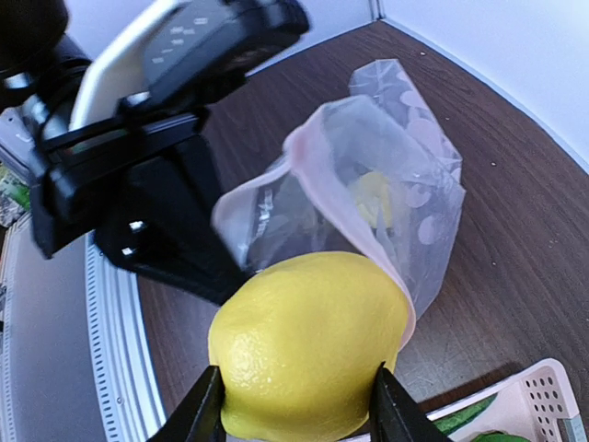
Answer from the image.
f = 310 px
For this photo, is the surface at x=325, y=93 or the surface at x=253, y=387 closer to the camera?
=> surface at x=253, y=387
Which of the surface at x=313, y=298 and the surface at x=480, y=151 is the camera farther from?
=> surface at x=480, y=151
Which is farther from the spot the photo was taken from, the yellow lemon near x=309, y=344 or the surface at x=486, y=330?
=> surface at x=486, y=330
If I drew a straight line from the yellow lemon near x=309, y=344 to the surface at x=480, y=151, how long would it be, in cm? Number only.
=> 43.9
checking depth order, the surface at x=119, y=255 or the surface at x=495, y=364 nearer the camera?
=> surface at x=119, y=255
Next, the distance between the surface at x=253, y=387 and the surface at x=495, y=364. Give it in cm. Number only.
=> 31.6
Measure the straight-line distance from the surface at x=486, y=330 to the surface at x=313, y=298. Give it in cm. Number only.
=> 30.3
